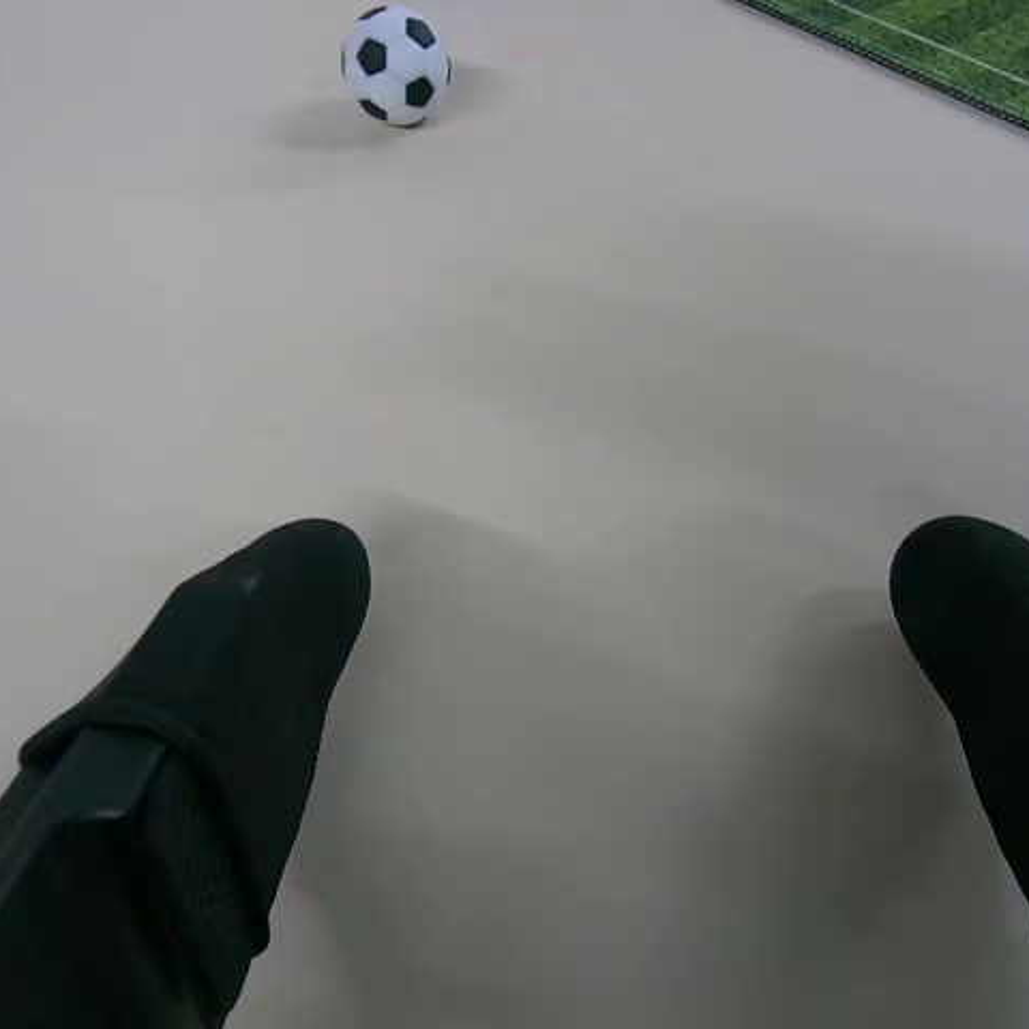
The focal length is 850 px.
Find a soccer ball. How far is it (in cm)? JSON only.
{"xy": [393, 58], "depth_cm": 18.7}
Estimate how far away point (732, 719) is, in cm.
10.0
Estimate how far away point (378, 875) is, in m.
0.090
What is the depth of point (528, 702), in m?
0.103
